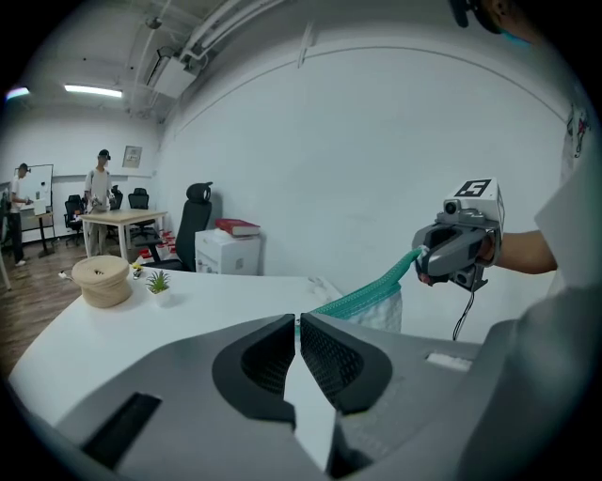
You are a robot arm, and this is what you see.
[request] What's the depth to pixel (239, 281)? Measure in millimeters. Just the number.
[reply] 507
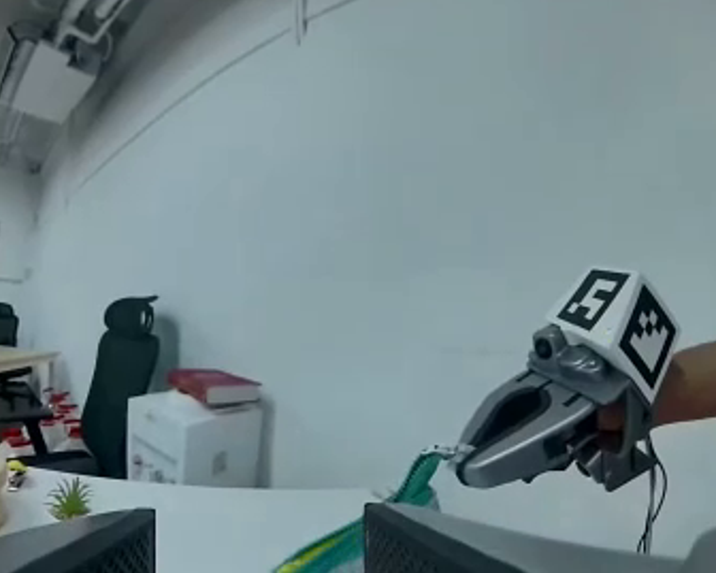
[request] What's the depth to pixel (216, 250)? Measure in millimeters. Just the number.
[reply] 1075
